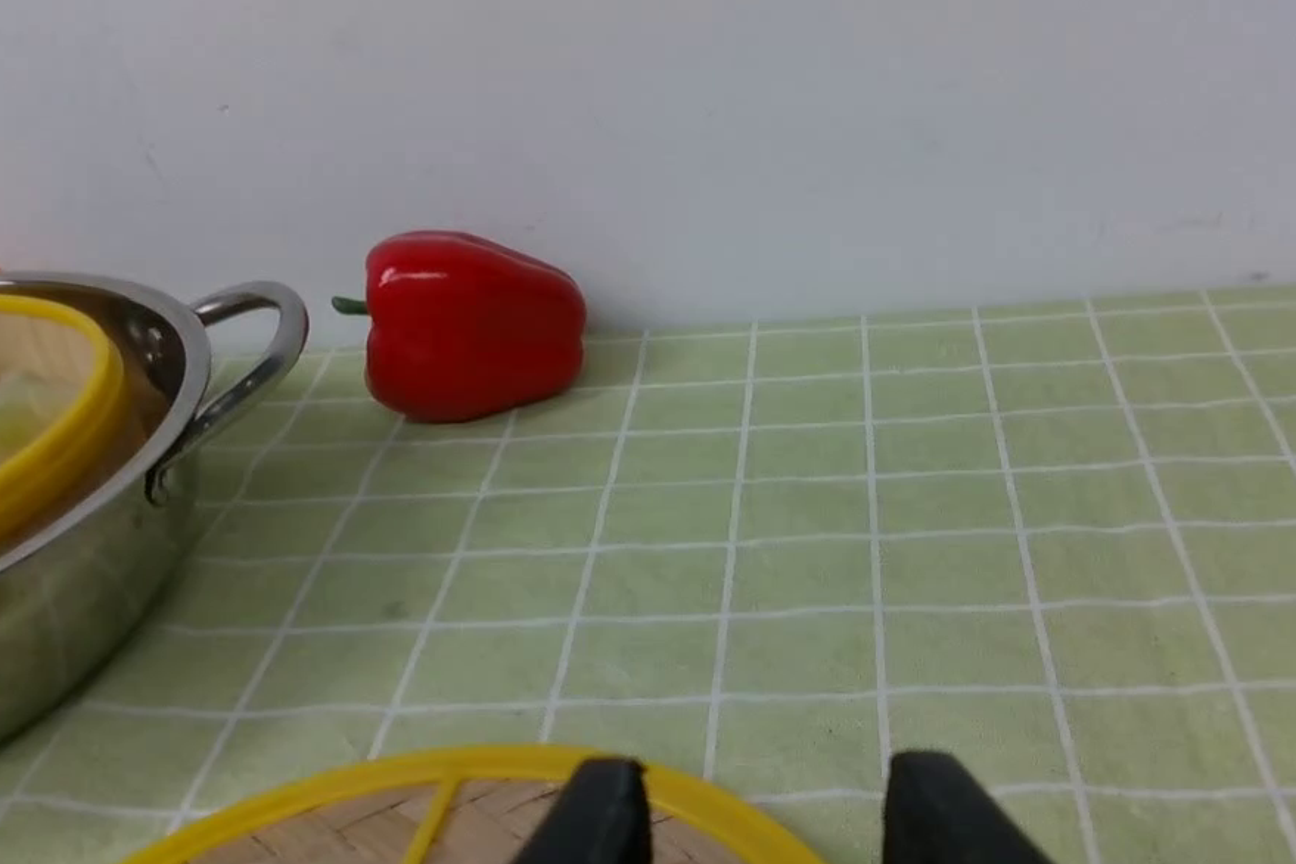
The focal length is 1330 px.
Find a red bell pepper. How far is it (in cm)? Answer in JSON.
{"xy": [475, 310], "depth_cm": 48.8}
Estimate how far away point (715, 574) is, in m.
0.395
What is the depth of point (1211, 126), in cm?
50.6
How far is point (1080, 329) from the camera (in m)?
0.513
